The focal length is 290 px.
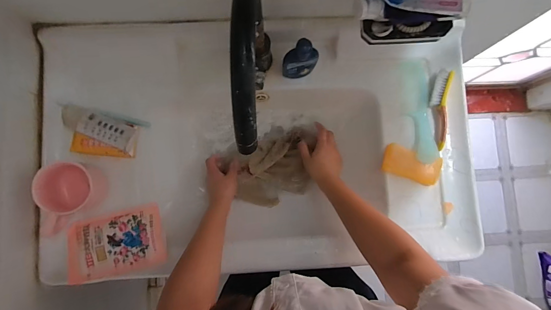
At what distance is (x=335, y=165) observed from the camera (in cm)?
59.5

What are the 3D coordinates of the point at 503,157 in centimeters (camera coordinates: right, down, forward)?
(114.7, 1.1, 147.6)

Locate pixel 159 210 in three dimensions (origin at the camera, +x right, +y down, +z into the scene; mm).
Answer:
(-218, 105, 550)

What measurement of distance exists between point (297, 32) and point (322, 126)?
0.638 feet

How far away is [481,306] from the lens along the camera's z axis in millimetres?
230

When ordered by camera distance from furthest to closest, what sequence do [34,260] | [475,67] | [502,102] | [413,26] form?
[502,102], [475,67], [34,260], [413,26]

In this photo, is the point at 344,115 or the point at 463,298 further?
the point at 344,115

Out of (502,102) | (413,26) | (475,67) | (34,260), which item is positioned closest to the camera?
(413,26)

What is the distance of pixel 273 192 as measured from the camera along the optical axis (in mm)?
648

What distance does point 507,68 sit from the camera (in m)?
1.427

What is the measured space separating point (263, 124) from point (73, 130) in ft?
1.196

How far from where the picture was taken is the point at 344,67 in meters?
0.602

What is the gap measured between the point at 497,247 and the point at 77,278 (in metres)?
1.743

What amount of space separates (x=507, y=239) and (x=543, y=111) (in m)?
0.681

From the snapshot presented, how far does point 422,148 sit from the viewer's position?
1.899 feet

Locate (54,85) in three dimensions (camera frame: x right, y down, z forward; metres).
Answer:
(-0.408, -0.128, 0.542)

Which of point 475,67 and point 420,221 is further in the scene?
point 475,67

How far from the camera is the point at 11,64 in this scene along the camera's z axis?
1.603 feet

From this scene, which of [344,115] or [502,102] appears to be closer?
[344,115]

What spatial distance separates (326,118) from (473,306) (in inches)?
18.49

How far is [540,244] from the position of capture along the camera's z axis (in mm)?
1442

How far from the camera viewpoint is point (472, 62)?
1198 mm

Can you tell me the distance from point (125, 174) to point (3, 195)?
174 millimetres
